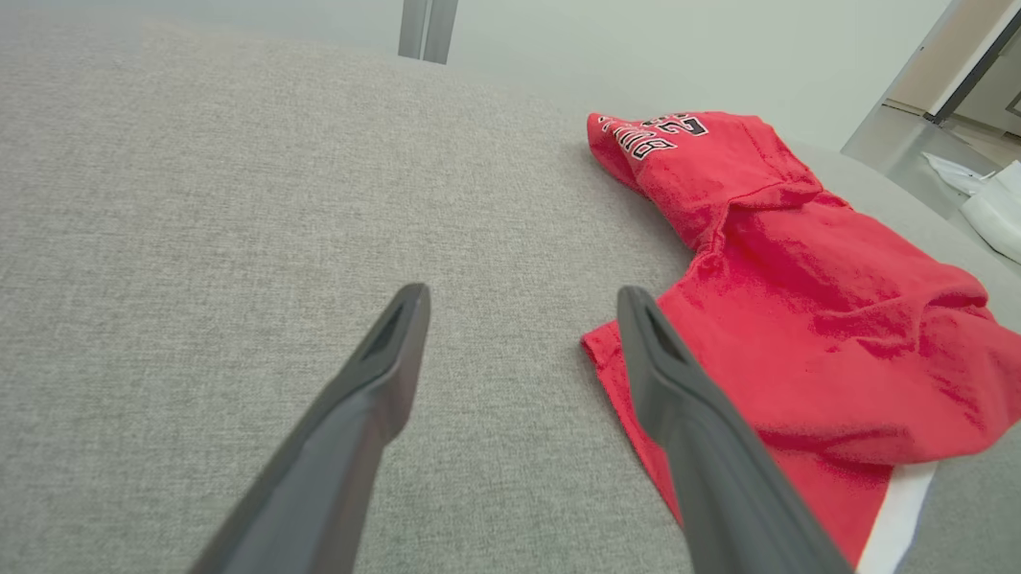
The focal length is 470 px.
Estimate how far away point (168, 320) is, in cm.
16.5
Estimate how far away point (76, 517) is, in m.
0.123
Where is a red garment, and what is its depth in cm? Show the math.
Pixel: (869, 366)
Edges: (664, 117), (952, 456)
Size in the image = sqrt((952 - 664)**2 + (456 - 117)**2) = 445 px
Actual size ~ 22.8 cm
Distance = focal length * actual size / size in the image = 470 * 22.8 / 445 = 24.1 cm
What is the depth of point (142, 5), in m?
0.593
